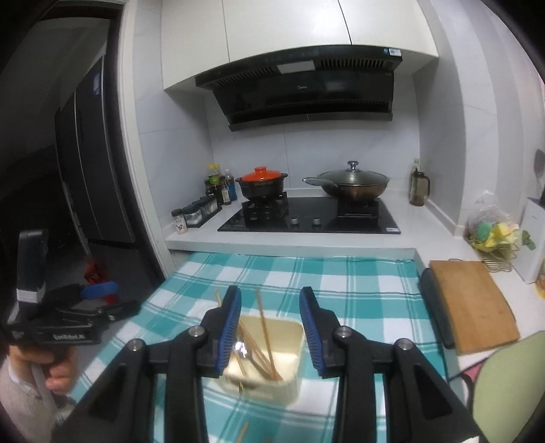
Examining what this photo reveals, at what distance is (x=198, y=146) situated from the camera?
1.096 meters

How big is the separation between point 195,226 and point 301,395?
2.826ft

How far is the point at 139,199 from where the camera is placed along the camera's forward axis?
2.459 ft

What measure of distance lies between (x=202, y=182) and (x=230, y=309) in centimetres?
117.9

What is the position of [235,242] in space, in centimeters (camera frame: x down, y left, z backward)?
(2.5, 12.7, -78.4)

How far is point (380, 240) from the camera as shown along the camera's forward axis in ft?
2.124

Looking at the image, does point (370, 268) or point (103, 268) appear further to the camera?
point (103, 268)

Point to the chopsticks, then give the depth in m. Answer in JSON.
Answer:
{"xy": [266, 334], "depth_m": 0.372}

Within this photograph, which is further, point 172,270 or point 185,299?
point 172,270

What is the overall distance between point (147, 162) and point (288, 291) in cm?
77.1

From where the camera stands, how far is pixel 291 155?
1.129 metres

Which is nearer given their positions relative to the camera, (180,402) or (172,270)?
(180,402)

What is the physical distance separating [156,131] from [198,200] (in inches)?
17.08

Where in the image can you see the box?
(296, 361)

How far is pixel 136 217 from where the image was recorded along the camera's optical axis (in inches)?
31.25

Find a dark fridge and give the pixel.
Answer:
(89,170)

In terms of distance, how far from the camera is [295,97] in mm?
836

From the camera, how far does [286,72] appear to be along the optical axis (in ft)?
2.392

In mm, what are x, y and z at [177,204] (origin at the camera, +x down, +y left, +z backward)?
(-157, 458, -967)

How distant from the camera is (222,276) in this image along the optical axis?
27.18 inches
